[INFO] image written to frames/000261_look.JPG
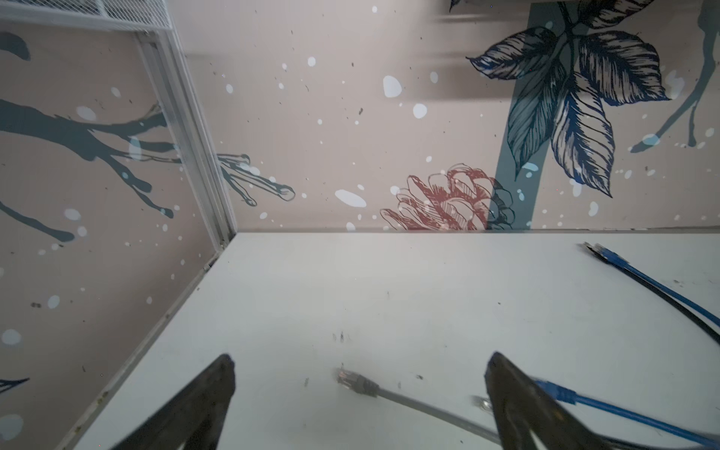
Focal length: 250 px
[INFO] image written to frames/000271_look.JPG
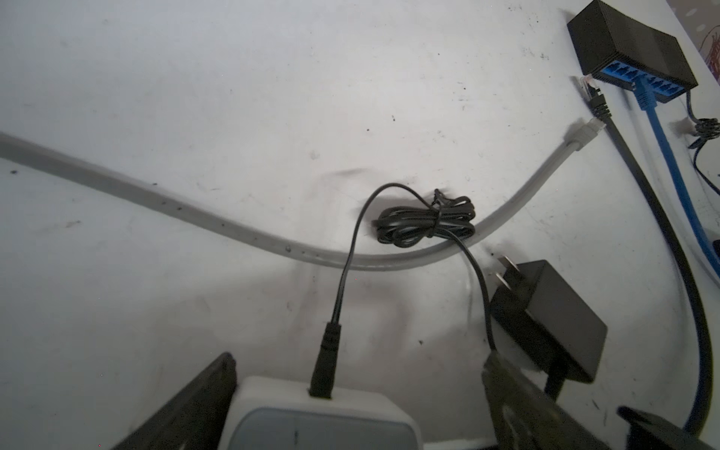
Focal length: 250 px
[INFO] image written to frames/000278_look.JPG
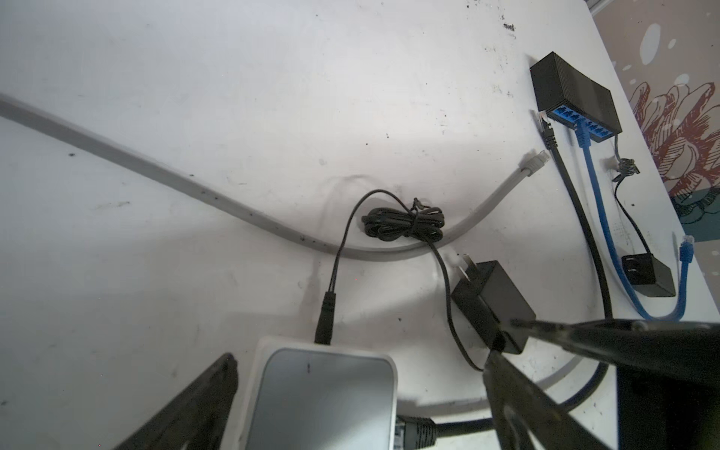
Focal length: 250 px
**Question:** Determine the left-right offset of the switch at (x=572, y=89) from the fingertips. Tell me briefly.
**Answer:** That's 27.0 cm to the right.

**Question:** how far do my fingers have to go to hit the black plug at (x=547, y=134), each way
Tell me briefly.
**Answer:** Move 22.9 cm to the right, 3.8 cm up and 24.6 cm forward.

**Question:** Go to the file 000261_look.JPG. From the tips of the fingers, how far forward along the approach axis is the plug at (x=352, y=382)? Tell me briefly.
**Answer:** 10.3 cm forward.

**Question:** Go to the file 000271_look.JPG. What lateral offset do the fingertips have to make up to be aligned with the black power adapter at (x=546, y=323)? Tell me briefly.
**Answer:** 9.3 cm to the right, more or less.

